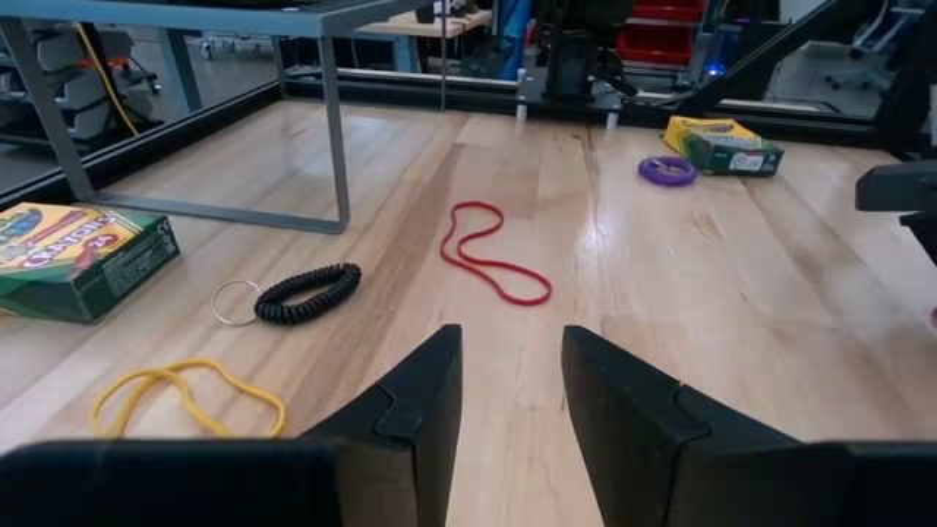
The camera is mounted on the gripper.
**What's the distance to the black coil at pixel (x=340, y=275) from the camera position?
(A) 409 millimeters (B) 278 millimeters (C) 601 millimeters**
B

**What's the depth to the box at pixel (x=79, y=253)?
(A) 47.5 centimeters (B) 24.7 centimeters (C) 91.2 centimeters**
B

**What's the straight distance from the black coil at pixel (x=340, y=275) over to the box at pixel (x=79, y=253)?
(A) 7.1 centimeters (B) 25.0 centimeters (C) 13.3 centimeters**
C

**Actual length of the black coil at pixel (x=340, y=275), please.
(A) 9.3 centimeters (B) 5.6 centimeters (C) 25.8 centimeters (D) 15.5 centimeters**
B

